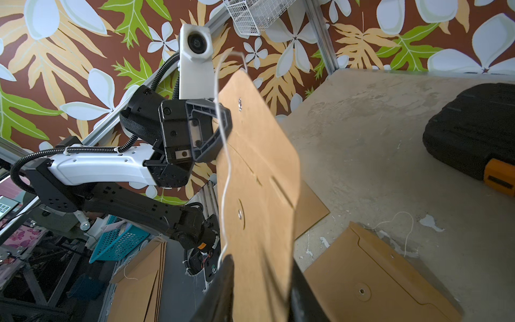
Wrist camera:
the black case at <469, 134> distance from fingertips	16 inches
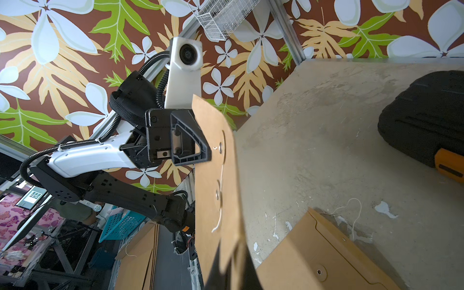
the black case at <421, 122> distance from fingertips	15 inches
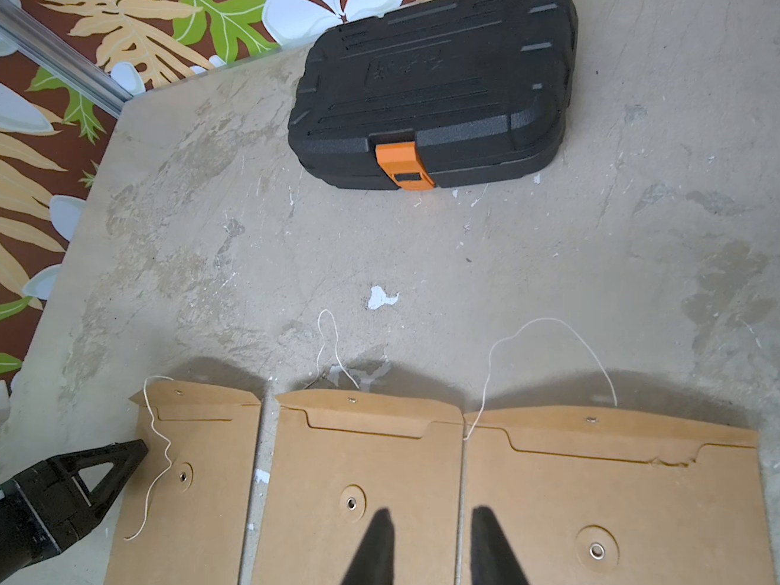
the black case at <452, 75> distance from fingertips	12 inches
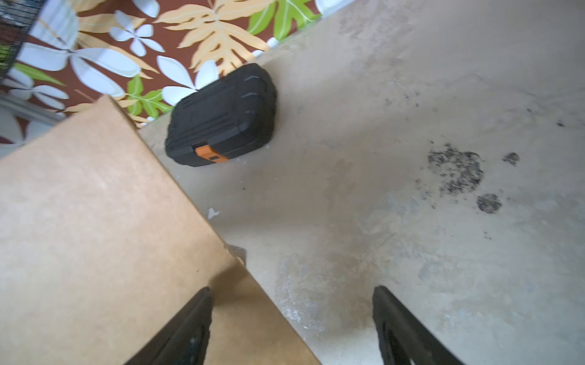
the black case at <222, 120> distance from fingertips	13 inches
